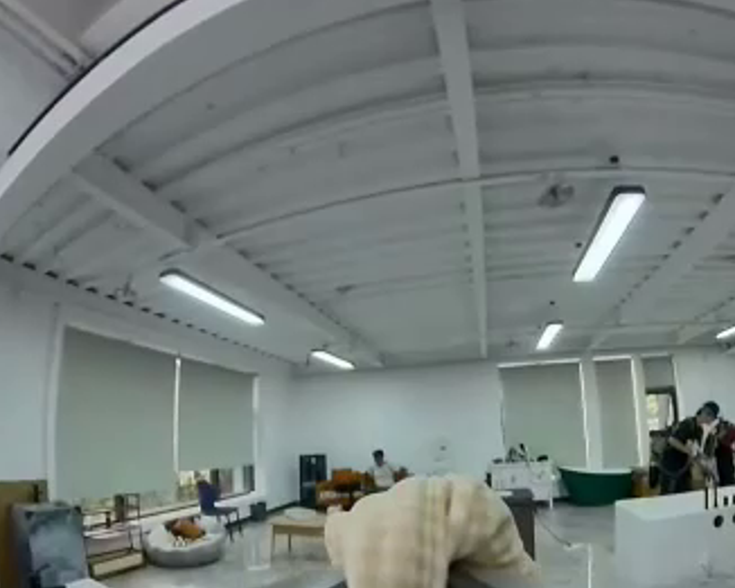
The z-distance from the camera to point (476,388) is 4.50 metres.
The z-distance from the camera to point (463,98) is 1.41 metres.
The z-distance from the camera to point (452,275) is 3.27 metres.
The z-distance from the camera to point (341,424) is 4.89 metres.
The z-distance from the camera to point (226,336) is 4.93 metres.
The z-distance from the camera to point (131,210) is 1.96 metres.
